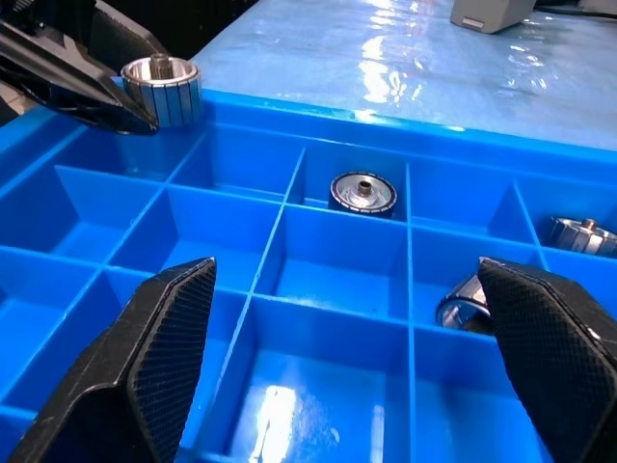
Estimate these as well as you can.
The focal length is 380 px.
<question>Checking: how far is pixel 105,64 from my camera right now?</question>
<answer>0.188 m</answer>
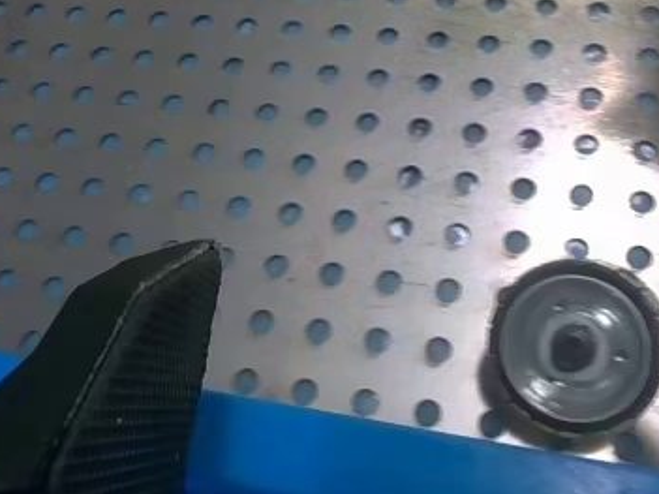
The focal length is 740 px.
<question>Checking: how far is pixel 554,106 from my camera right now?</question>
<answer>0.204 m</answer>
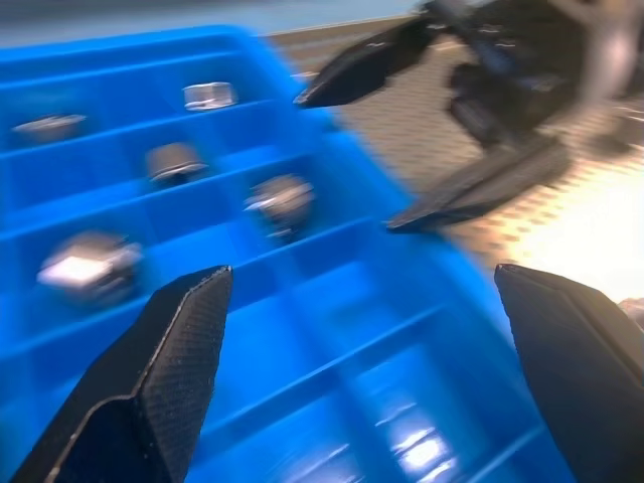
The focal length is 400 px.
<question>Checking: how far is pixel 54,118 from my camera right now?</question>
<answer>0.234 m</answer>
